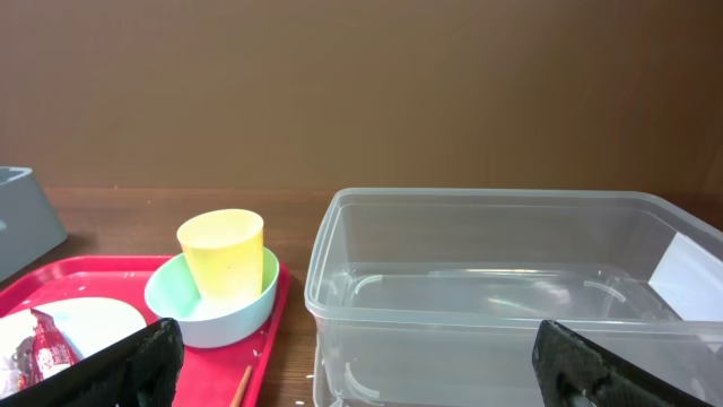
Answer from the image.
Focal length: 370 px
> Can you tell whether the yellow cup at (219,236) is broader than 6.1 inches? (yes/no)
No
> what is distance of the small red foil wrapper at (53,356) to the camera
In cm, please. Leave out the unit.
28.3
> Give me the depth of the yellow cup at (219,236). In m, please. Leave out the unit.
0.336
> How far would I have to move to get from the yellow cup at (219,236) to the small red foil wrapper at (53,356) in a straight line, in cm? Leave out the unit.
15.1
